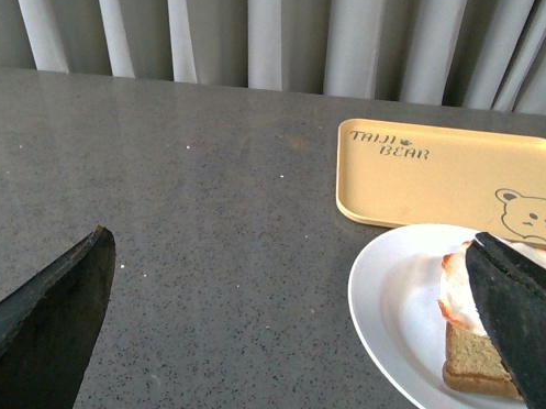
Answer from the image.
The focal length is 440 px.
* **alignment offset from the gripper's centerline to the plate at (391,304):** Right 113 mm, then down 228 mm.
* **the plate at (391,304) along-axis offset from the jaw tips:** 178 mm.
